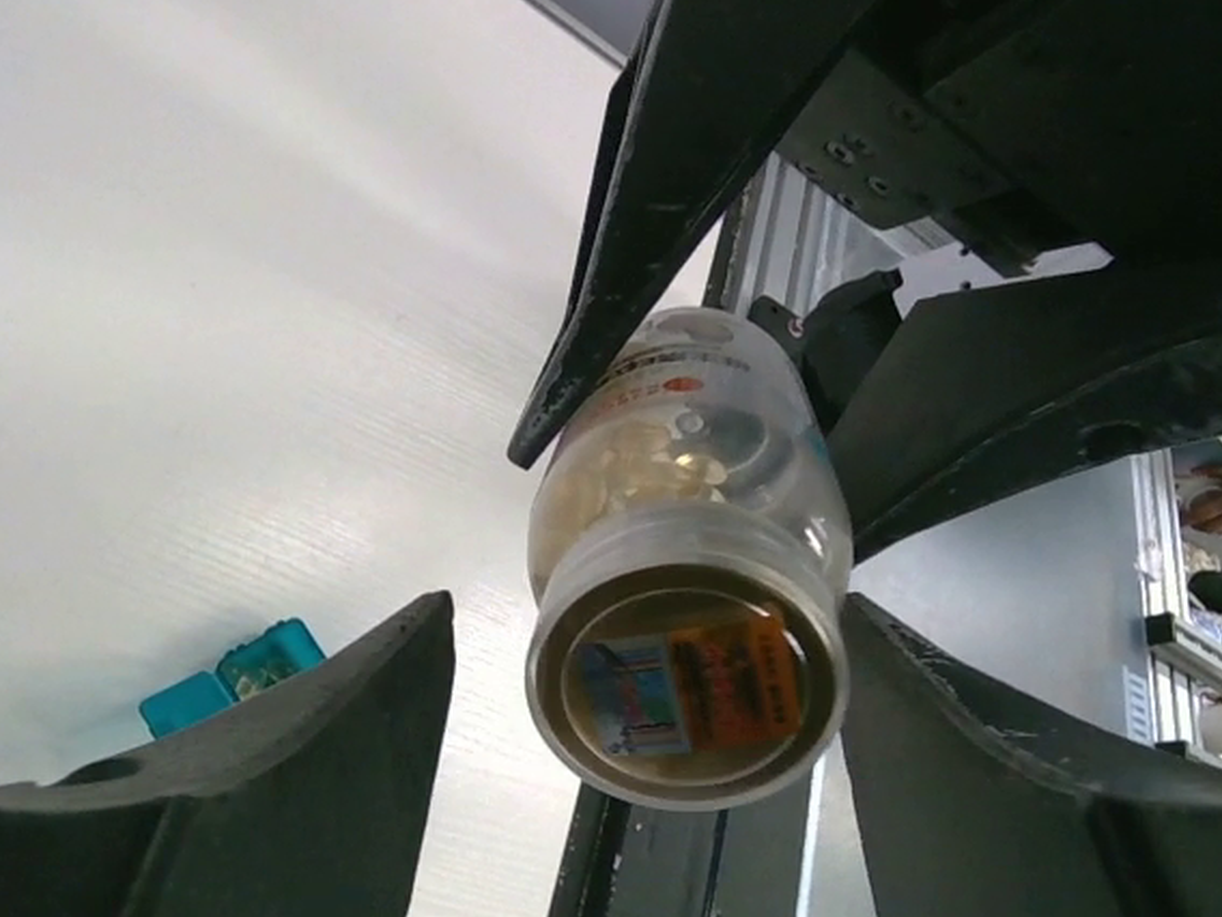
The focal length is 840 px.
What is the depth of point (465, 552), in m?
0.435
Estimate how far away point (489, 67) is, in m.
0.551
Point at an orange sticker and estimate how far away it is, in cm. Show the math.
Pixel: (734, 670)
Opposite edges: (678, 694), (794, 674)
Apparent size = sqrt((794 - 678)^2 + (694 - 674)^2) = 118 px
True size ≈ 1.5 cm
Depth = focal length * true size / apparent size = 840 * 1.5 / 118 = 10.7 cm
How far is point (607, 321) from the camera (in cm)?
13.3
